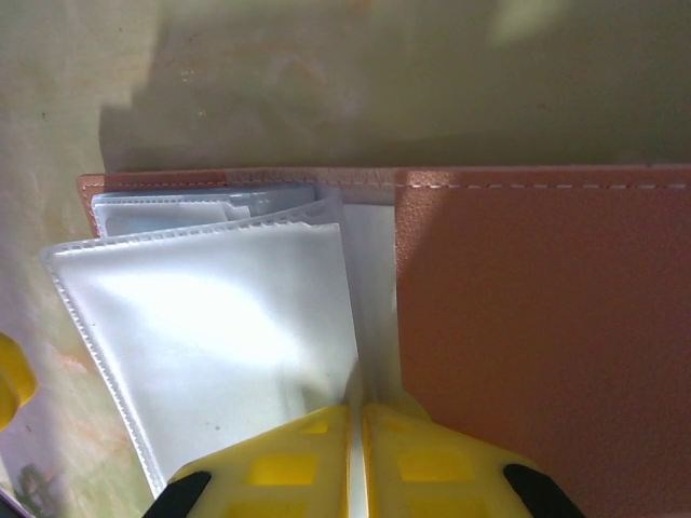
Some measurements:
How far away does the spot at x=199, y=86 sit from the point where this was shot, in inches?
Around 3.7 inches
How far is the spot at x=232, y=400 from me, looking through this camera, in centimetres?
Around 10.6 centimetres
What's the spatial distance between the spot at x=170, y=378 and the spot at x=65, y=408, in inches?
Around 5.5 inches
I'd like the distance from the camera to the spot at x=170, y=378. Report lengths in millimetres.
Around 115 millimetres
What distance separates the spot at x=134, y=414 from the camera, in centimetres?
Around 13.0 centimetres
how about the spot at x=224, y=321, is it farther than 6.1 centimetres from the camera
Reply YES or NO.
YES
